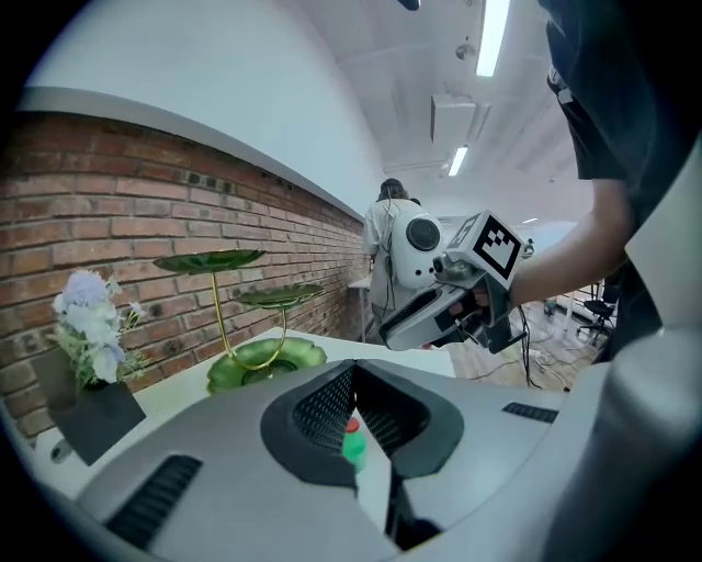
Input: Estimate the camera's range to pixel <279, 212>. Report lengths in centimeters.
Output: From the lens, pixel <279, 212> is about 76.4 centimeters away.
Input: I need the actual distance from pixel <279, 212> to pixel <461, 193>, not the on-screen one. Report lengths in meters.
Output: The 3D distance between pixel <279, 212> and pixel <461, 193> comes to 4.471 meters.
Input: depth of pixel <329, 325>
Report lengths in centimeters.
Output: The camera sees pixel <329, 325> at a depth of 123.8 centimeters.
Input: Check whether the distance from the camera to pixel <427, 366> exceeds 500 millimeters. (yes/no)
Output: No
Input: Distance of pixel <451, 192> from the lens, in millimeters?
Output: The z-distance from the camera to pixel <451, 192> is 3477 millimeters.
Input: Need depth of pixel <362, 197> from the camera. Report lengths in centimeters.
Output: Seen from the camera, pixel <362, 197> lies at a depth of 161.7 centimeters.
